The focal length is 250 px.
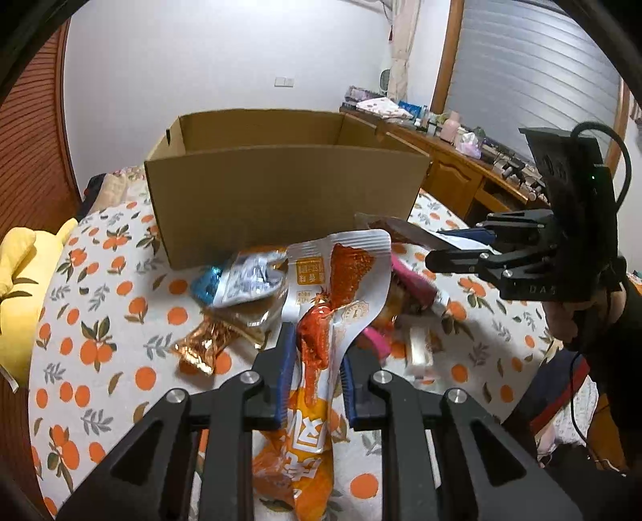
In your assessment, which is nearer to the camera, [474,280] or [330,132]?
[474,280]

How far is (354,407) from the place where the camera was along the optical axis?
0.224 feet

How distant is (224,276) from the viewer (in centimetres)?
20.8

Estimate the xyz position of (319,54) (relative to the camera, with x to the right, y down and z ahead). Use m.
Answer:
(0.006, -1.824, 1.538)

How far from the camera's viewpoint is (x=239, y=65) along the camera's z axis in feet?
4.506

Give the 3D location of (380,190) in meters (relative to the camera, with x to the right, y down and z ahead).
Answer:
(0.069, -0.086, 0.265)

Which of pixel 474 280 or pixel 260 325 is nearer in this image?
pixel 260 325

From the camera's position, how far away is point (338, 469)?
123 mm

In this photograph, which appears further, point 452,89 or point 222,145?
point 452,89

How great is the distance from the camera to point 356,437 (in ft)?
0.469

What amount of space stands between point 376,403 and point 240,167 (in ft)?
0.620

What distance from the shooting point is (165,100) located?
4.227 ft

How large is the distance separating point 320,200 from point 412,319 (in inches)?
5.98

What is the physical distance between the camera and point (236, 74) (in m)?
1.416

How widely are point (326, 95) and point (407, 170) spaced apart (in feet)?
7.117

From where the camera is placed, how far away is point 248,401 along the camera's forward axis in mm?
69

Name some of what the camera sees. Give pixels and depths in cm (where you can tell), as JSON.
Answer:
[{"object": "open cardboard box", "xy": [281, 200], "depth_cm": 22.6}, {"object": "orange-print tablecloth", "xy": [100, 321]}, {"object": "wooden dresser", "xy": [462, 180], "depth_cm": 119.5}, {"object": "gold wrapper", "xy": [205, 345], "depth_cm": 16.1}, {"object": "yellow cushion", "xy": [20, 281]}]

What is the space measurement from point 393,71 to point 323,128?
1911 millimetres
